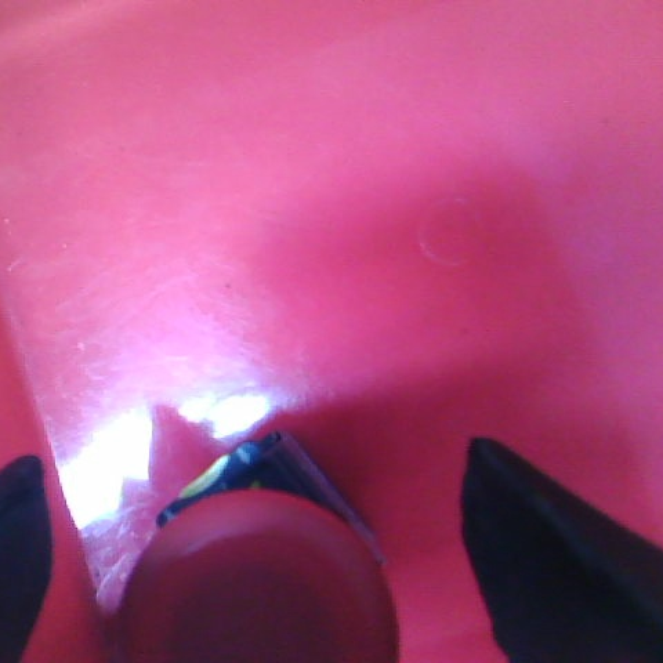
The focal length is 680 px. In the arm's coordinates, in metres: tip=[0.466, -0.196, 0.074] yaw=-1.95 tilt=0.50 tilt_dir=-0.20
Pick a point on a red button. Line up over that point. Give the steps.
Red button: pixel (254, 587)
Spot straight below the gripper: (266, 502)
Error right in the picture: about 0.001 m
Error up in the picture: about -0.006 m
Picture right, in the arm's axes = (cos(yaw), sin(yaw)) = (cos(-1.95), sin(-1.95)) = (-0.370, -0.929)
Picture up, in the arm's axes = (-sin(yaw), cos(yaw)) = (0.929, -0.370)
Move = error right * picture right + error up * picture up = 0.001 * (-0.370, -0.929) + (-0.006) * (0.929, -0.370) = (-0.006, 0.001) m
Target = tip + move = (0.466, -0.196) + (-0.006, 0.001) = (0.460, -0.195) m
Distance to move = sqrt((-0.006)^2 + 0.001^2) = 0.006 m
Lined up already (within 0.02 m)? 0.006 < 0.02, so yes
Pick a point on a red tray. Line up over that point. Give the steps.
Red tray: pixel (296, 209)
Spot straight below the gripper: (266, 502)
Error right in the picture: about 0.004 m
Error up in the picture: about 0.065 m
Picture right, in the arm's axes = (cos(yaw), sin(yaw)) = (cos(-1.95), sin(-1.95)) = (-0.370, -0.929)
Picture up, in the arm's axes = (-sin(yaw), cos(yaw)) = (0.929, -0.370)
Move = error right * picture right + error up * picture up = 0.004 * (-0.370, -0.929) + 0.065 * (0.929, -0.370) = (0.059, -0.028) m
Target = tip + move = (0.466, -0.196) + (0.059, -0.028) = (0.525, -0.224) m
Distance to move = sqrt(0.059^2 + (-0.028)^2) = 0.065 m
Lined up already (within 0.02 m)? 0.065 >= 0.02, so no
